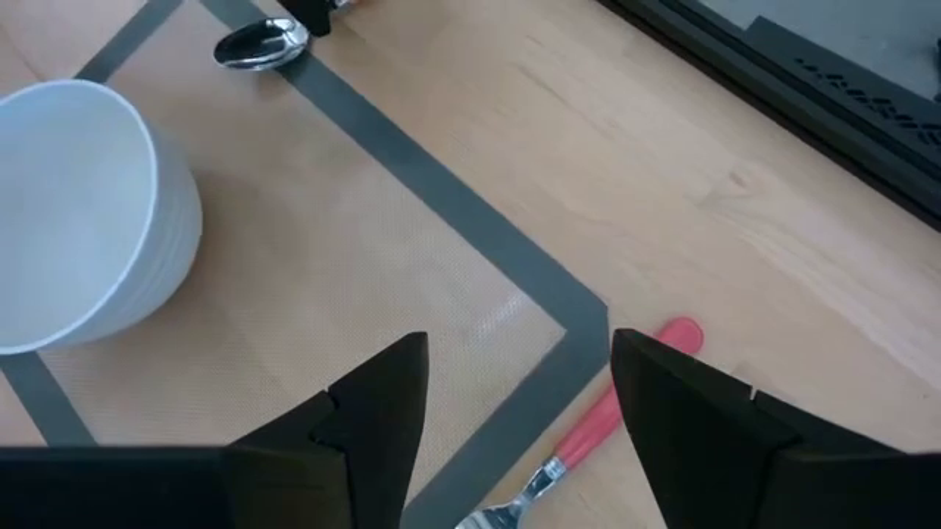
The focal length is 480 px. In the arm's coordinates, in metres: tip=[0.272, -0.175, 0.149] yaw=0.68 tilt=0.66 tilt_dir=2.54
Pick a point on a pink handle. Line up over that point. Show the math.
Pink handle: pixel (681, 332)
Going straight down, the gripper lands at: (553, 376)
Offset right in the picture ≈ 0.065 m
Offset up in the picture ≈ 0.021 m
Picture right, in the arm's axes = (cos(yaw), sin(yaw)) = (cos(0.68), sin(0.68)) = (0.778, 0.629)
Picture up, in the arm's axes = (-sin(yaw), cos(yaw)) = (-0.629, 0.778)
Move = offset right × picture right + offset up × picture up = 0.065 × (0.778, 0.629) + 0.021 × (-0.629, 0.778) = (0.037, 0.057) m
Goal = tip + move = (0.272, -0.175) + (0.037, 0.057) = (0.309, -0.118) m
Length of the move = √(0.037² + 0.057²) = 0.068 m
Lined up before the move (within 0.02 m)? 0.068 ≥ 0.02, so no
